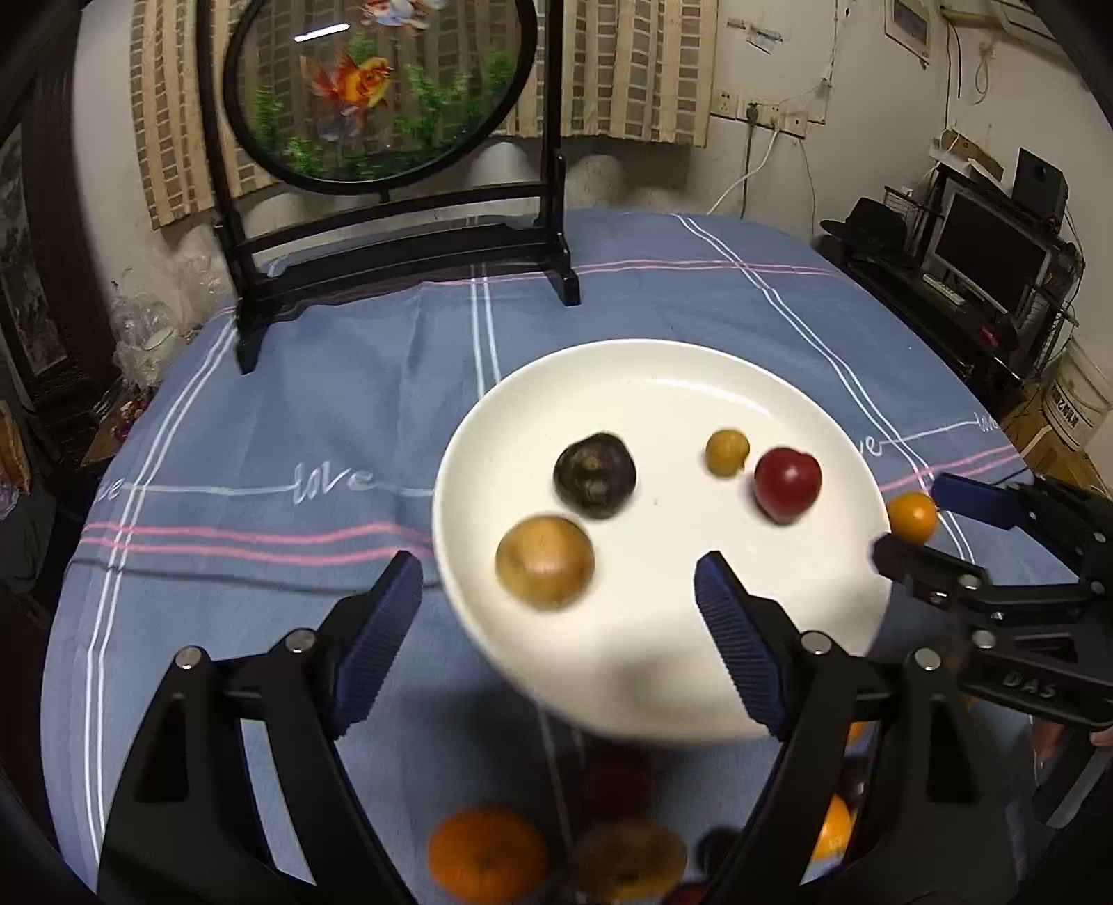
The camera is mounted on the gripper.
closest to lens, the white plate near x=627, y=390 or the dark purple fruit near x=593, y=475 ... The dark purple fruit.
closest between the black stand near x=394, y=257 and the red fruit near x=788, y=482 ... The red fruit.
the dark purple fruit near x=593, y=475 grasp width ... 4.2 centimetres.
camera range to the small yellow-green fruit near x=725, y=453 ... 24.0 centimetres.
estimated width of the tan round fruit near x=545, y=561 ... 4.4 centimetres.
